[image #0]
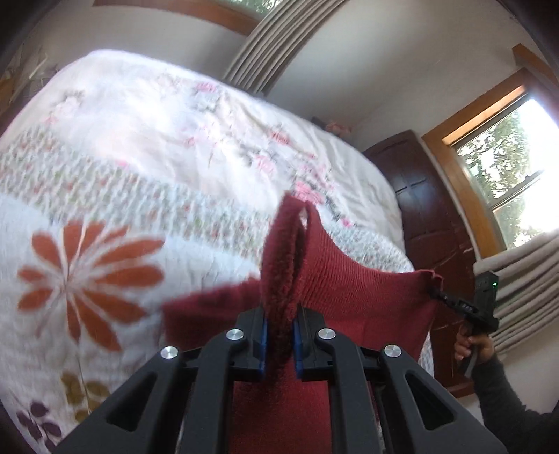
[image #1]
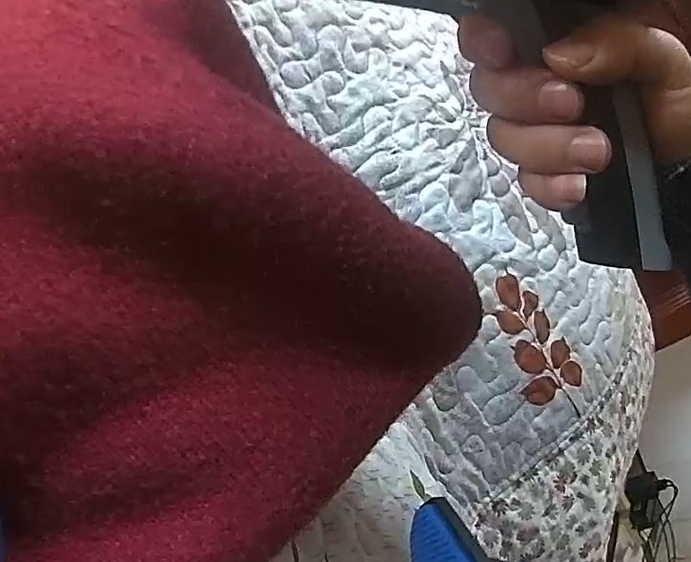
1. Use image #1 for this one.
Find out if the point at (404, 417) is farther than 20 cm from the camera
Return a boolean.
true
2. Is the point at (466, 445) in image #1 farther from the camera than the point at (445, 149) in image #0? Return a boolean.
false
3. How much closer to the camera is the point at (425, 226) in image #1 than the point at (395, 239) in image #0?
63.9 cm
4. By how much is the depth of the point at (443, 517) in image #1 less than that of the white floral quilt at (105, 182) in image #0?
13.3 cm
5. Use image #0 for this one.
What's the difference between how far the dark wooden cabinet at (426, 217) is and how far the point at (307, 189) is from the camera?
28.1 cm
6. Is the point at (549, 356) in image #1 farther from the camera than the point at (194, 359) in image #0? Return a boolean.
true
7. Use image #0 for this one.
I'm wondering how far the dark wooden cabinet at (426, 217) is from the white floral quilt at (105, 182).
145.4 cm
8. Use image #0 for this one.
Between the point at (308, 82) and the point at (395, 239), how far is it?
135.5 cm
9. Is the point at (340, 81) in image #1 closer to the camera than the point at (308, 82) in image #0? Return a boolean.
true
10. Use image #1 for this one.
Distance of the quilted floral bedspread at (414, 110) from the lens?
40.4 cm
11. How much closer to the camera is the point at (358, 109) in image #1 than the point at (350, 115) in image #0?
134.7 cm
